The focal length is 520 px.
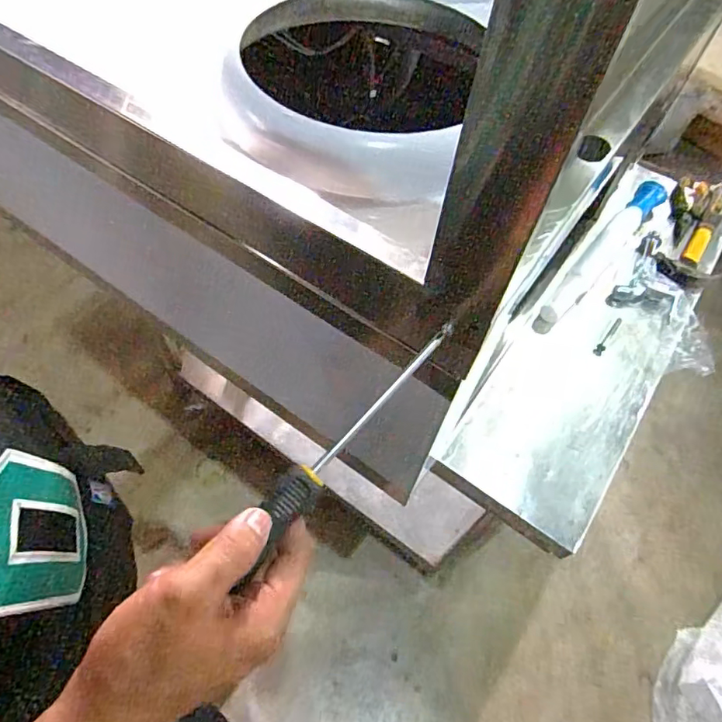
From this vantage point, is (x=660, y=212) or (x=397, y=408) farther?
(x=660, y=212)

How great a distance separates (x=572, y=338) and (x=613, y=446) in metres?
0.173

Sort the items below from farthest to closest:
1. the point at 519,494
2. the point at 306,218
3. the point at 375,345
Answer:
the point at 519,494
the point at 375,345
the point at 306,218

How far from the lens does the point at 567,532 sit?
61.3 cm

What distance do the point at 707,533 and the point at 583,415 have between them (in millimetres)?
1051

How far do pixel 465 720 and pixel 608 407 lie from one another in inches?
34.19

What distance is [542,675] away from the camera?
1.203 meters

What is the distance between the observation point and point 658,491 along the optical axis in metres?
1.481

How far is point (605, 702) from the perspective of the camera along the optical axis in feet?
3.794

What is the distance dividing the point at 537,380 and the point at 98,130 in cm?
60.0

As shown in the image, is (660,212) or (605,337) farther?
(660,212)

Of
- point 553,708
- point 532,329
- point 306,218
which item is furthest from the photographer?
point 553,708

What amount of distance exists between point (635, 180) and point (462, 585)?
0.964 m

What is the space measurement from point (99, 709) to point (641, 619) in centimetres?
140.6

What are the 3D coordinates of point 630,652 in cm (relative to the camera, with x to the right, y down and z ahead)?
(63.1, 68.3, 123.1)

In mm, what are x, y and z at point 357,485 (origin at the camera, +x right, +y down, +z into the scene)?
(-8, 301, 1269)

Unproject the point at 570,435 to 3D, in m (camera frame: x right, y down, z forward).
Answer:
(0.276, 0.098, 0.692)

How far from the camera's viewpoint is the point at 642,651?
1.228 meters

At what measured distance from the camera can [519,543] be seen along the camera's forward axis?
1308 mm

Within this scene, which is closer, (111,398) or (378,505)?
(378,505)

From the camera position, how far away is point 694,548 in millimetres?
1408

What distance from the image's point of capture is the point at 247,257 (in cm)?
45.0

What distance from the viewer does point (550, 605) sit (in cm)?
131.8
